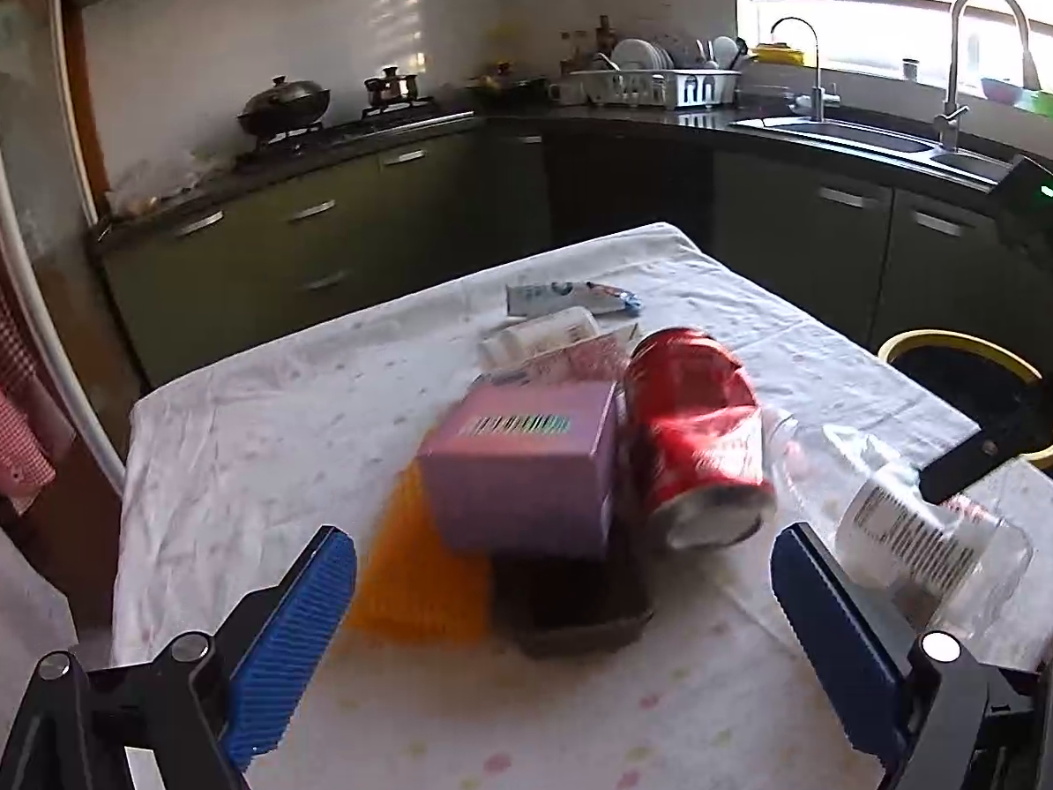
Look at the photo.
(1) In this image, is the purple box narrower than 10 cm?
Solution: Yes
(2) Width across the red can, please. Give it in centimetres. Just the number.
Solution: 6.9
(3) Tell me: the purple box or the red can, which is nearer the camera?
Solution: purple box
